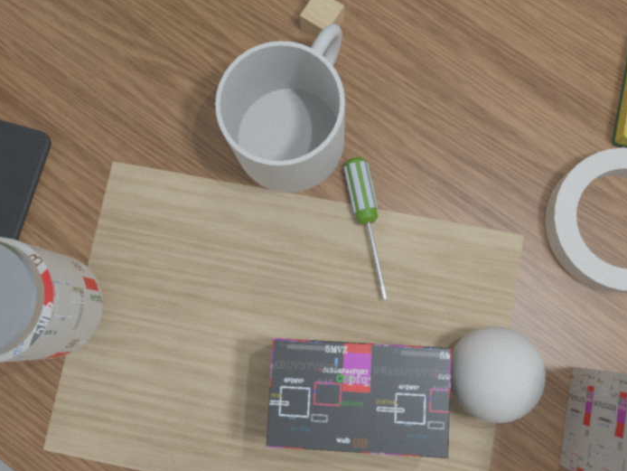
**Can you see whether the ball at 496,374 or the mug at 285,111 is farther from the camera?**
the mug

**The screwdriver at 363,202 — depth?**
~52 cm

**Find the distance between point 447,435 and the camera.**
~43 cm

**distance from camera to point 164,210?**
~54 cm

